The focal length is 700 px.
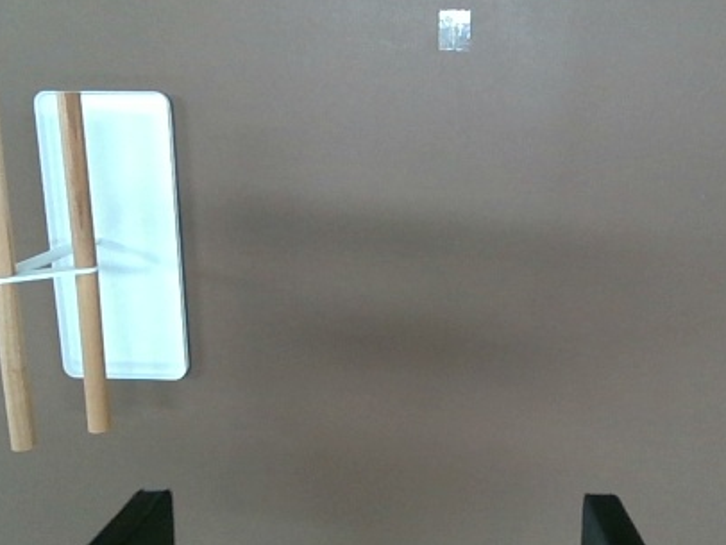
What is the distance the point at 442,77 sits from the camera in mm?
531

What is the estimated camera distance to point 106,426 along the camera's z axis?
1.711 ft

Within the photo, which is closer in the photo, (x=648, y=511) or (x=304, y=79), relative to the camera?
(x=304, y=79)

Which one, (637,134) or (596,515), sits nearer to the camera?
(596,515)

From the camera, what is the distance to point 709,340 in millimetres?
561

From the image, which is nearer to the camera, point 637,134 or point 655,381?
point 637,134

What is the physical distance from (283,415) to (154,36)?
330mm

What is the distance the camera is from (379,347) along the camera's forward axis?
59.3 cm

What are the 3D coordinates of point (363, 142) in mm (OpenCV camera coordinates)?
(2, -104, 550)

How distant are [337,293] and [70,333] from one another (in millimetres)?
232

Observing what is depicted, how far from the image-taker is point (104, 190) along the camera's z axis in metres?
0.578

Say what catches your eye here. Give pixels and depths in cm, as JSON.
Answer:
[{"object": "tray", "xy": [135, 238], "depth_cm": 58.5}]

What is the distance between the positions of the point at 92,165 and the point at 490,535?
0.469 metres

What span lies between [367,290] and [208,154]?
169 mm

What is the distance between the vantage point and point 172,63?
1.804 ft

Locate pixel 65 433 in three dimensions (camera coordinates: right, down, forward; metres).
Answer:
(-0.263, 0.142, 0.645)

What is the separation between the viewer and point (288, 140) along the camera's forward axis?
556mm

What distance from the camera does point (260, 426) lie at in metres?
0.623
